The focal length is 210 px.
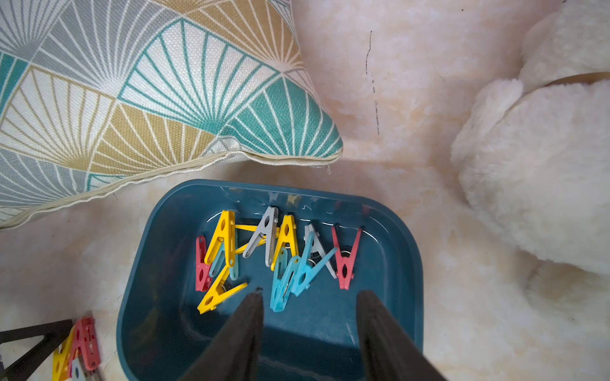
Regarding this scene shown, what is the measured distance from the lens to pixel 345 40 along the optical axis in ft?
0.982

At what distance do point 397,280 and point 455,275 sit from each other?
60 mm

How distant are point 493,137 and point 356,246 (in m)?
0.134

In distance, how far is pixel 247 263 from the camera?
241mm

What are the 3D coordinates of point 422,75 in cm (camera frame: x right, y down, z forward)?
(14.2, -12.9, 26.2)

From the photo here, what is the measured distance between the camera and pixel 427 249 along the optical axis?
0.212 m

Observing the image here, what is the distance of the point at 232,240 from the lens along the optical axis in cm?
23.7

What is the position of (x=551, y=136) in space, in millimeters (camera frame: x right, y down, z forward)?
(145, -28, 126)

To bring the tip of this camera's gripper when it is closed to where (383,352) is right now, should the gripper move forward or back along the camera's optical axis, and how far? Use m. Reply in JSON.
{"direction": "back", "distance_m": 0.029}

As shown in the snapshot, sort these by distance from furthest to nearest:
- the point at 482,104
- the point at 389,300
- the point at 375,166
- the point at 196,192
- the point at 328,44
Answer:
the point at 328,44
the point at 375,166
the point at 196,192
the point at 389,300
the point at 482,104

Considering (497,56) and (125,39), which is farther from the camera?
(497,56)

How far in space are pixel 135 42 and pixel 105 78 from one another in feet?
0.118

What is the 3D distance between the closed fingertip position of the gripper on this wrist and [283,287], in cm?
12.6

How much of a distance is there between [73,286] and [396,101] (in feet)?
1.568

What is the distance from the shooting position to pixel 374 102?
0.873 ft

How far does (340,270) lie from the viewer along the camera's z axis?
211 mm

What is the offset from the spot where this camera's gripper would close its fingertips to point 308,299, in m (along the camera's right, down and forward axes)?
(0.002, 0.056, 0.124)

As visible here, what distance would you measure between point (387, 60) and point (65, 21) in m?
0.309

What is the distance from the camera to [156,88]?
15.3 cm

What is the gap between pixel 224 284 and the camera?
9.40 inches

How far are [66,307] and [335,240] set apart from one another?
0.364 metres

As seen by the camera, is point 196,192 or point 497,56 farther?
point 497,56

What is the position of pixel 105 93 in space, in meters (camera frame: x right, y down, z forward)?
(-0.151, -0.066, 0.159)

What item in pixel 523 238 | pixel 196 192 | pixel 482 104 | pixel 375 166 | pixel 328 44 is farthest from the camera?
pixel 328 44

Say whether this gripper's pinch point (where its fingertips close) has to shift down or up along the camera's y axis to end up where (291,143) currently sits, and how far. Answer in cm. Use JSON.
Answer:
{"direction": "up", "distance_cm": 8.3}

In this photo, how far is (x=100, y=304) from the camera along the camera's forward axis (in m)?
0.271
